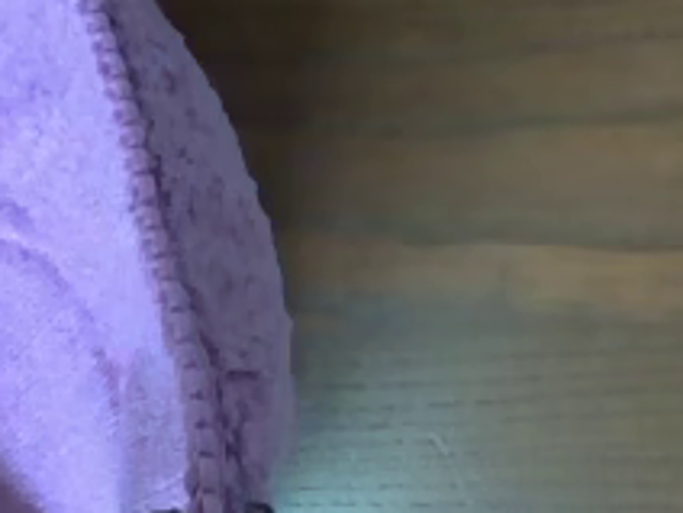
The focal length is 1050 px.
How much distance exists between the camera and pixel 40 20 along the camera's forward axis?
0.730 ft

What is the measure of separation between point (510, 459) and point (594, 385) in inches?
1.05

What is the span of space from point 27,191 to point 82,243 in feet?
0.061

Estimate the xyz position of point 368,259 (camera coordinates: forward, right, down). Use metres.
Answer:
(0.253, 0.005, 0.001)

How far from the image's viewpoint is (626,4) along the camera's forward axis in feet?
0.783

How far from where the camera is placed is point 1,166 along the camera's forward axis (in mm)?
242

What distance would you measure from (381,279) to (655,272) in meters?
0.061

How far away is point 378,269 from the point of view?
0.832 ft

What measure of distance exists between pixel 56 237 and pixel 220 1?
0.068 m

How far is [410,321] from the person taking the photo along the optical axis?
10.08 inches

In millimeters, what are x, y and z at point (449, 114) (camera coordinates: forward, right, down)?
(245, 24, -33)

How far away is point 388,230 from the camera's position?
0.252 meters

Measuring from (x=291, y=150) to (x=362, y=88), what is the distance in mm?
22

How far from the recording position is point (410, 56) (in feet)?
0.797

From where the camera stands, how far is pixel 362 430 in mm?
263

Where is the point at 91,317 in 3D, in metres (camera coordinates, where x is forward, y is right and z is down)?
(0.246, -0.060, 0.015)

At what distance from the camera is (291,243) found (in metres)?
0.253
